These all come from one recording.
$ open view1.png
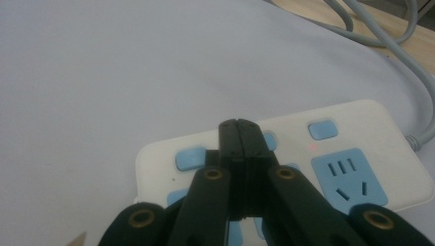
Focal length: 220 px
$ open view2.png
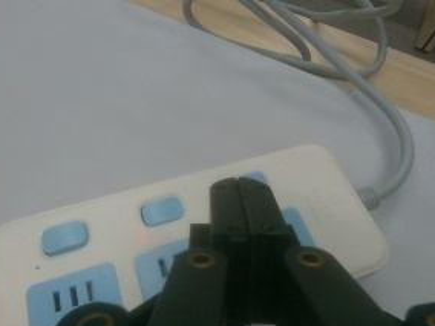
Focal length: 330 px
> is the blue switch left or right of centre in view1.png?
right
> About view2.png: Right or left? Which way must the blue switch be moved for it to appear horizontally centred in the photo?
right
